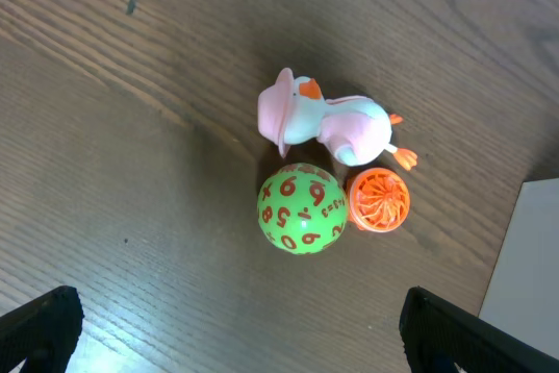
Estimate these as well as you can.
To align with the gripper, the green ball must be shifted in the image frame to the left.
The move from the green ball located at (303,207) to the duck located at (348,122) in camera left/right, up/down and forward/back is 39 millimeters right, 61 millimeters up and 30 millimeters forward.
